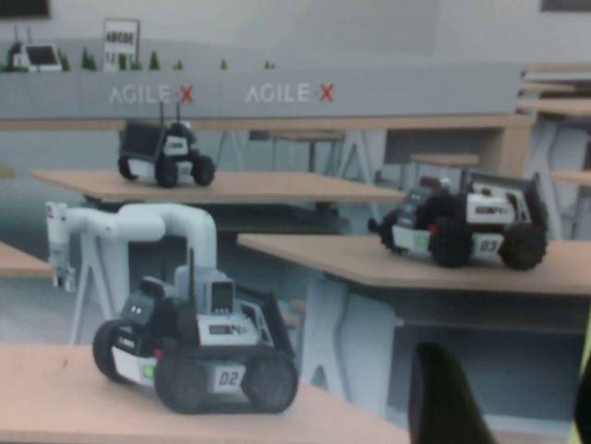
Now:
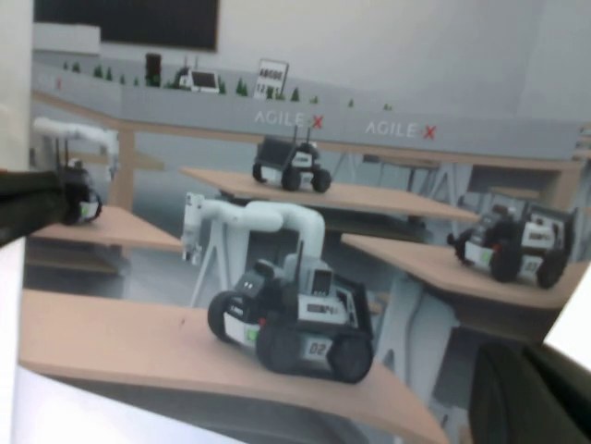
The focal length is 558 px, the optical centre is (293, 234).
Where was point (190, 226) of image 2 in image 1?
[57, 243]
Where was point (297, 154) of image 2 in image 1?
[169, 138]
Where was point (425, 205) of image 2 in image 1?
[334, 187]
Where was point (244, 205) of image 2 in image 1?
[116, 211]
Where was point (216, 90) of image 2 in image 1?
[58, 67]
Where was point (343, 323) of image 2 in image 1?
[256, 343]
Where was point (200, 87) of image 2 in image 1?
[39, 65]
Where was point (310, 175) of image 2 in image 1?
[189, 164]
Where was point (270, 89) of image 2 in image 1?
[122, 57]
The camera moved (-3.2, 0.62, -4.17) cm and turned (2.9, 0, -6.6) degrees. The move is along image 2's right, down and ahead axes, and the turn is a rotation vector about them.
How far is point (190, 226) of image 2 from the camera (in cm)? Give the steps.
In image 1: (57, 243)
Lens distortion: small
Without the rotation = (57, 243) rotated by (-2.9, 0, 6.6) degrees = (56, 244)
Parallax in x = 56 - 190 = -134 px
Pixels from centre = 56 - 293 = -237 px
Depth = (focal length × move right - pixels from centre × move ahead) / parallax = (558 × (-3.2) - (-237) × (-4.17)) / (-134) = (-1785.6 - 988.29) / (-134) = -2773.89 / (-134) = 20.7 cm
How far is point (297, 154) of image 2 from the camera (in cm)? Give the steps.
In image 1: (169, 138)
Lens distortion: small
Without the rotation = (169, 138) rotated by (-2.9, 0, 6.6) degrees = (180, 153)
Parallax in x = 180 - 297 = -117 px
Pixels from centre = 180 - 293 = -113 px
Depth = (focal length × move right - pixels from centre × move ahead) / parallax = (558 × (-3.2) - (-113) × (-4.17)) / (-117) = (-1785.6 - 471.21) / (-117) = -2256.81 / (-117) = 19.3 cm
